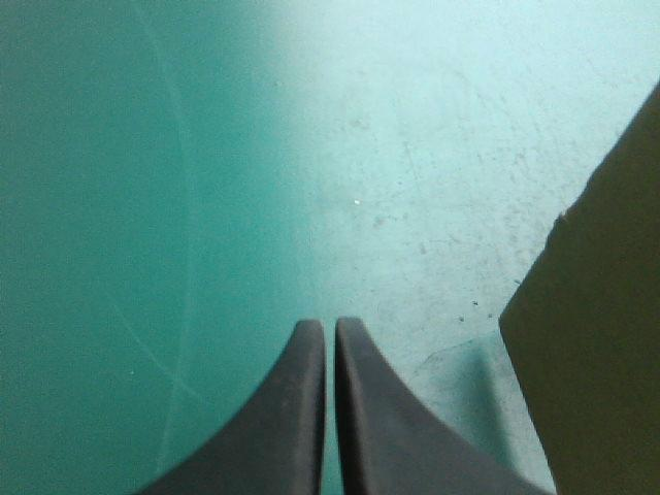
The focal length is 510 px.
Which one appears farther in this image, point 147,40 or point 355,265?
point 147,40

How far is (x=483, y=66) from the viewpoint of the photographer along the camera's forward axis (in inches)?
15.76

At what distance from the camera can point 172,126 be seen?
1.256 ft

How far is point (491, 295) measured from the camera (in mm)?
308

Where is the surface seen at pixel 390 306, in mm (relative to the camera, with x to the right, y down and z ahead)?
(39, 51, 307)

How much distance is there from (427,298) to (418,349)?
0.104 ft

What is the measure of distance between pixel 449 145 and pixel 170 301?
21.6 cm

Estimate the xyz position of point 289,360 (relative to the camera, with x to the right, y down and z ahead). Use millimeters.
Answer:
(-7, 26, 95)

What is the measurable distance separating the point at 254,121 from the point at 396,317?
181mm

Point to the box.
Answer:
(608,330)

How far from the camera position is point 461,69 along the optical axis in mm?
399

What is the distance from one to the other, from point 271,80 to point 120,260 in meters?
0.18

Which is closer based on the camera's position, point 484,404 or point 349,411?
point 349,411

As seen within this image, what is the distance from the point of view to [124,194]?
35.5cm

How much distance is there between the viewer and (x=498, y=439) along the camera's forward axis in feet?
0.88

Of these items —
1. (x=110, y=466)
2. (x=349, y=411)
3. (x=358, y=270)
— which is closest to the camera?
(x=349, y=411)

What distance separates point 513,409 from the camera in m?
0.28

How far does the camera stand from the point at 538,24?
0.42 metres
